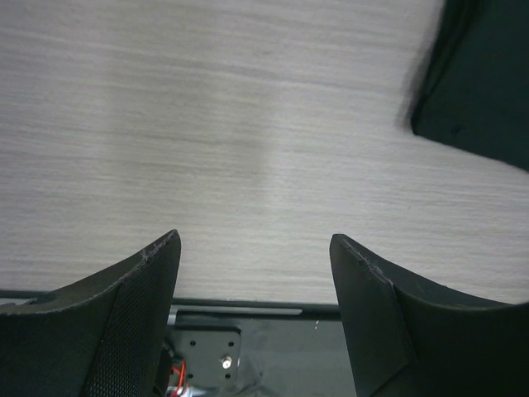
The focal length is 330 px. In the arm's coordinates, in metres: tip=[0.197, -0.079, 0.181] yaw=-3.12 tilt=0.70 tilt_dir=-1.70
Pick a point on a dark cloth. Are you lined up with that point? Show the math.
Dark cloth: at (473, 103)
Spot straight below the gripper: (237, 186)
Gap right in the picture: about 0.232 m
Gap up in the picture: about 0.081 m
Picture right, in the arm's axes = (cos(yaw), sin(yaw)) = (cos(-3.12), sin(-3.12)) = (-1.000, -0.022)
Picture up, in the arm's axes = (-sin(yaw), cos(yaw)) = (0.022, -1.000)
Move = gap right * picture right + gap up * picture up = 0.232 * (-1.000, -0.022) + 0.081 * (0.022, -1.000) = (-0.230, -0.086) m
Goal = tip + move = (0.197, -0.079) + (-0.230, -0.086) = (-0.033, -0.165) m
Length of the move = sqrt((-0.230)^2 + (-0.086)^2) = 0.246 m
Lined up (within 0.02 m)? 0.246 >= 0.02, so no
